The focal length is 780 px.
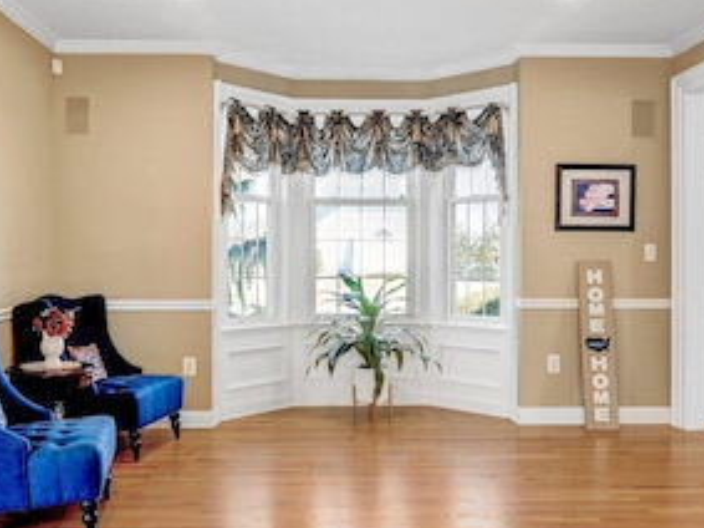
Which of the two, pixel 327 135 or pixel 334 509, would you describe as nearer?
pixel 334 509

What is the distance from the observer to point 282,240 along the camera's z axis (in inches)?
240

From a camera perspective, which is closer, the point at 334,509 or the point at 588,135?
the point at 334,509

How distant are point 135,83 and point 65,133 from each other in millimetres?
589

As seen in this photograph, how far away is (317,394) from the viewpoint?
6.21 m

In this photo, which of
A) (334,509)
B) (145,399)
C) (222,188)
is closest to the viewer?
(334,509)

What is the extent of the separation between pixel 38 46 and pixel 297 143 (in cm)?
195

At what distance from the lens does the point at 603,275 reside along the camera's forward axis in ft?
18.2

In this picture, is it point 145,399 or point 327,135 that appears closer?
point 145,399

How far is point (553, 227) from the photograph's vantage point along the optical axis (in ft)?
18.4

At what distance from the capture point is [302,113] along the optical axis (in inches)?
238

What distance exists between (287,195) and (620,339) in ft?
8.90

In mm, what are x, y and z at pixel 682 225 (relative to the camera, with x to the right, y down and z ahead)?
(2299, -269, 5452)

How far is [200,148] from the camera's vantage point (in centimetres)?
541

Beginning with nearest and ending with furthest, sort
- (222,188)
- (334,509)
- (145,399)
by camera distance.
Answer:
(334,509), (145,399), (222,188)

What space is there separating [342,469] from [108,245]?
7.51 feet

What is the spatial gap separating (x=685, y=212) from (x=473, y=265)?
155 cm

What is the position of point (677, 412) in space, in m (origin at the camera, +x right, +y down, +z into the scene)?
(2.28, 1.04, 5.51)

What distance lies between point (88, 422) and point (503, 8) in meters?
3.33

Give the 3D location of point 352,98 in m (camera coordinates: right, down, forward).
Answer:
(0.00, -1.32, 6.20)

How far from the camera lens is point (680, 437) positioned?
5.26 metres

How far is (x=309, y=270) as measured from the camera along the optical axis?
6211 millimetres

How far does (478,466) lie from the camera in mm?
4476
